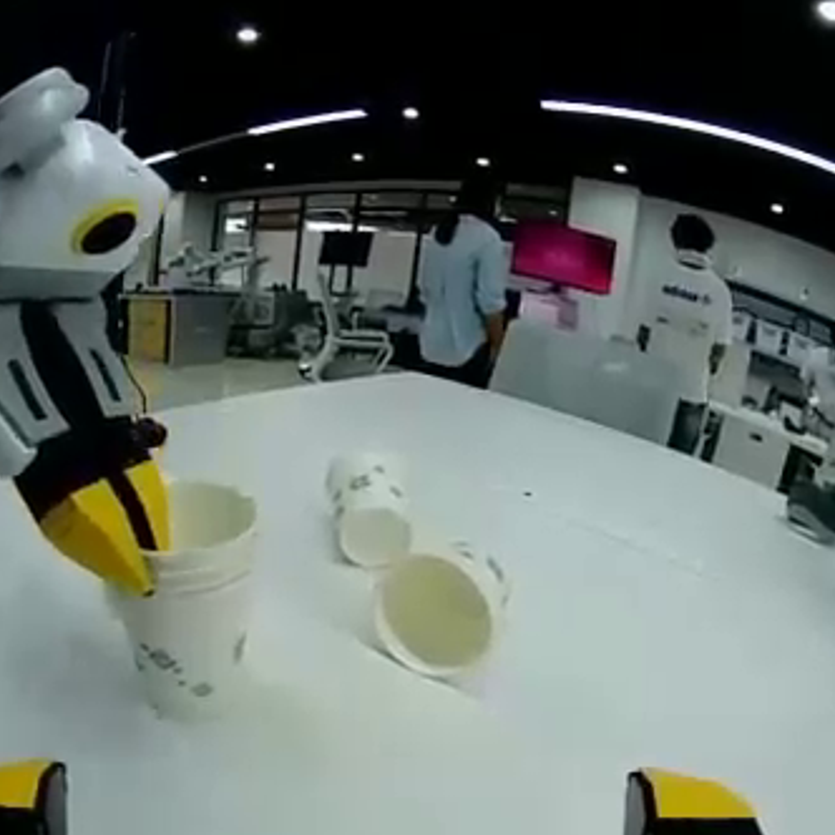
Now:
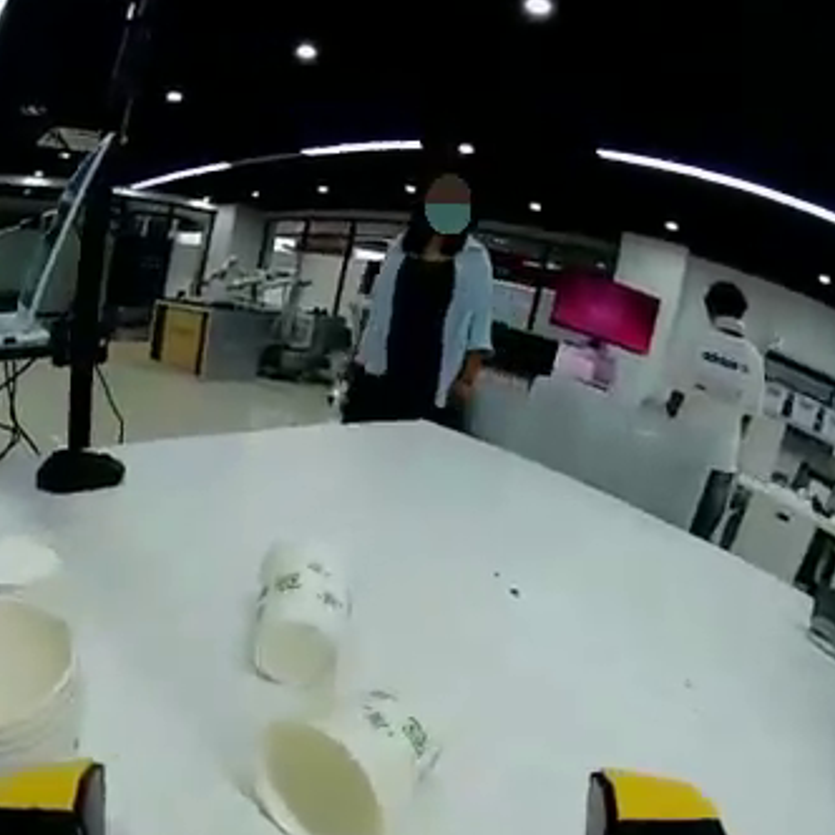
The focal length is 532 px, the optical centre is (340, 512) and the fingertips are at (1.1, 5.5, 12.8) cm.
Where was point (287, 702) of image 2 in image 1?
[374, 580]
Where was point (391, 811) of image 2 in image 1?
[496, 623]
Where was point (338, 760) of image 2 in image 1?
[455, 582]
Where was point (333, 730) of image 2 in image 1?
[448, 558]
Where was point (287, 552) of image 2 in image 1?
[348, 463]
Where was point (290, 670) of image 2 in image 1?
[372, 551]
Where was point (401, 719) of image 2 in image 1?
[483, 557]
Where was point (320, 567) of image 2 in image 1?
[382, 469]
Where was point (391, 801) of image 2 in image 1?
[496, 615]
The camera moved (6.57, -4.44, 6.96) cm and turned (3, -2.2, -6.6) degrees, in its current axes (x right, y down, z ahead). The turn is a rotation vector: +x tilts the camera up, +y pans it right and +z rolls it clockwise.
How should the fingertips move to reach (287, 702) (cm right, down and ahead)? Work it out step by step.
Same point in image 1: (374, 580)
Lens distortion: small
Corrected for the turn = (374, 580) rotated by (-3, 2.2, 6.6) degrees = (385, 613)
Parallax in x = 385 − 287 = 98 px
Pixels from centre = 385 − 340 = 45 px
Depth = (focal length × move right − pixels from centre × move ahead) ÷ parallax = (532 × 6.57 − 45 × 6.96) ÷ 98 = (3495.24 − 313.2) ÷ 98 = 3182.04 ÷ 98 = 32.5 cm
Right of the camera ≈ -3.3 cm
Down from the camera ≈ 12.3 cm
Offset = (right, down, depth) − fingertips = (-3.3, 12.3, 32.5) − (1.1, 5.5, 12.8) = (-4.4, 6.8, 19.7) cm
Between the fingers? no
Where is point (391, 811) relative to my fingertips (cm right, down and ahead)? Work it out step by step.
Same point in image 1: (496, 623)
Lens distortion: too large to triangulate
Estimated depth ≈ 19.2 cm
Right of the camera ≈ 2.1 cm
Down from the camera ≈ 12.2 cm
Offset = (right, down, depth) − fingertips = (2.1, 12.2, 19.2) − (1.1, 5.5, 12.8) = (1.0, 6.7, 6.4) cm
Between the fingers? no
